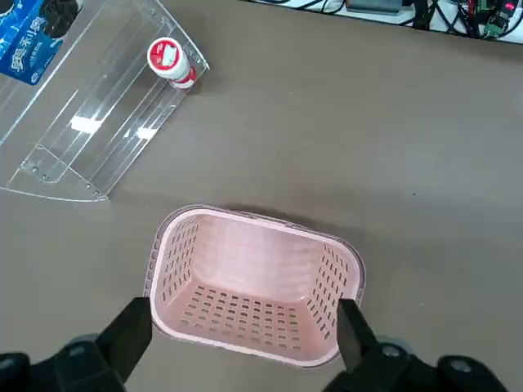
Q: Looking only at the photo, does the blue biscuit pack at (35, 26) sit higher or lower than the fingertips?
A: higher
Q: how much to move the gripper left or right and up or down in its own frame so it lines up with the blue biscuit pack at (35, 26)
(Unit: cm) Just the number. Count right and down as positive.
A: (-24.0, -21.3)
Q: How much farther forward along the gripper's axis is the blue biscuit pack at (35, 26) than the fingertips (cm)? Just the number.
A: 20.7
